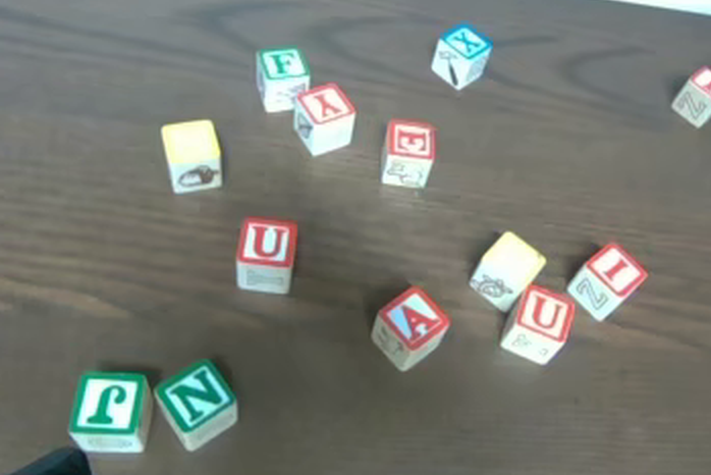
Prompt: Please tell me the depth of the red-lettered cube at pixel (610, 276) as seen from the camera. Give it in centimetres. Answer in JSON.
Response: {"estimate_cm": 40.1}

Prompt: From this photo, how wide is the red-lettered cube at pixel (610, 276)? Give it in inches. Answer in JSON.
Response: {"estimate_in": 1.6}

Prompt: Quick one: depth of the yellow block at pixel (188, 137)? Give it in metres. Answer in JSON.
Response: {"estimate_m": 0.399}

